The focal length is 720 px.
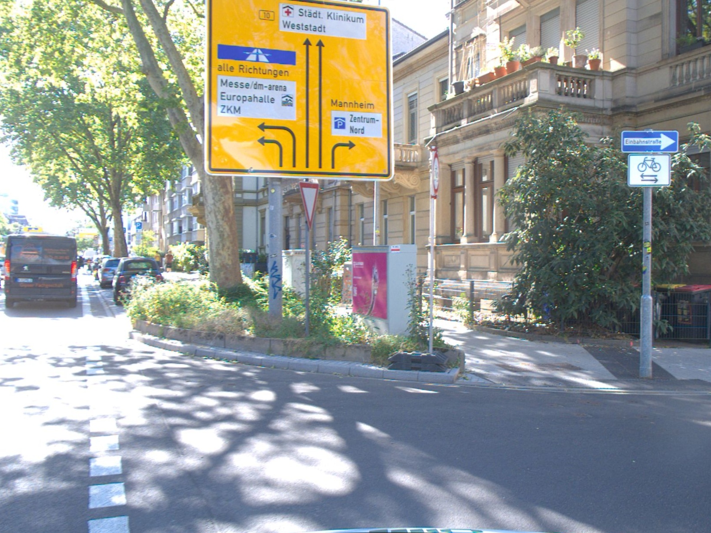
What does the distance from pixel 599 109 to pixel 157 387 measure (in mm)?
11882

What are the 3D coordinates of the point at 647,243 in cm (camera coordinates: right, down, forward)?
(513, -38, 1239)

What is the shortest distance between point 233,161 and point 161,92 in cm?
625

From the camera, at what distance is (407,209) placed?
1134 inches

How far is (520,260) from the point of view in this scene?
1397 centimetres

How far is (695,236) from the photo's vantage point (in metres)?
12.5

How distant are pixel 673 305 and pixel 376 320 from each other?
6.13 meters

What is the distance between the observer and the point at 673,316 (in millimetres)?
13941

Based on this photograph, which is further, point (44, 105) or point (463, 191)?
point (44, 105)

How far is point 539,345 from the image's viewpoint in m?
12.7

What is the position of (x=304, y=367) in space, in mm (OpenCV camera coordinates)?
(-749, 1407, 10576)

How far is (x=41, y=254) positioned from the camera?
2175 cm

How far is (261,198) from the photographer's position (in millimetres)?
48696

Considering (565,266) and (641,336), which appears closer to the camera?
(565,266)

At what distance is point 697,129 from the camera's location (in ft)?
47.5

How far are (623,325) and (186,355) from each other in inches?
344

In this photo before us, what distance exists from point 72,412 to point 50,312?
15.3 meters

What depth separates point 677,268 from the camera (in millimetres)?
12848

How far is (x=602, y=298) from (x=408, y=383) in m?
5.54

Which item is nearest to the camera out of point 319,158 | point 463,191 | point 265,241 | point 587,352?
point 587,352

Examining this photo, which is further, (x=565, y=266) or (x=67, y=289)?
(x=67, y=289)

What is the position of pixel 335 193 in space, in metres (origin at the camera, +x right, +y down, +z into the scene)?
(-0.95, -3.34, 34.73)

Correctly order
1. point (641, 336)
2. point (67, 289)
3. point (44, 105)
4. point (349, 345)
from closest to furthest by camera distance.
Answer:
point (349, 345) < point (641, 336) < point (67, 289) < point (44, 105)
